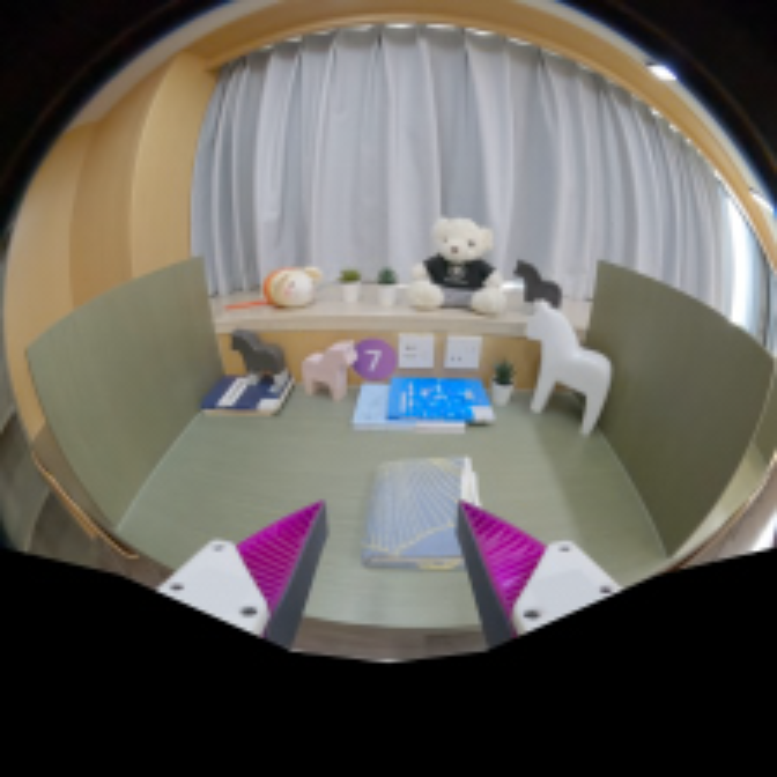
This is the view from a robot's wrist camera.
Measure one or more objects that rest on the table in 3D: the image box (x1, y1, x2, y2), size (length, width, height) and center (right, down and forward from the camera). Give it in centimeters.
blue patterned notebook: [361, 458, 479, 569], [17.5, 17.2, 4.9], [5.6, 19.1, 43.6] cm

